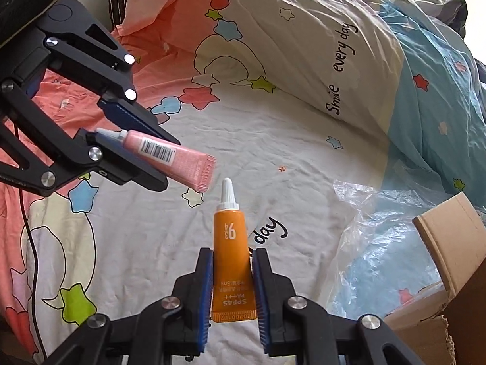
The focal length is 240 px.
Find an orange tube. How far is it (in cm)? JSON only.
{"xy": [234, 296], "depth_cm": 11.1}
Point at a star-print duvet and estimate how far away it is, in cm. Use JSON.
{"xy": [276, 68], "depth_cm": 45.6}
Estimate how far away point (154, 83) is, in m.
0.472
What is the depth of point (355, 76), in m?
0.371
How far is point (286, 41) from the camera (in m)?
0.406
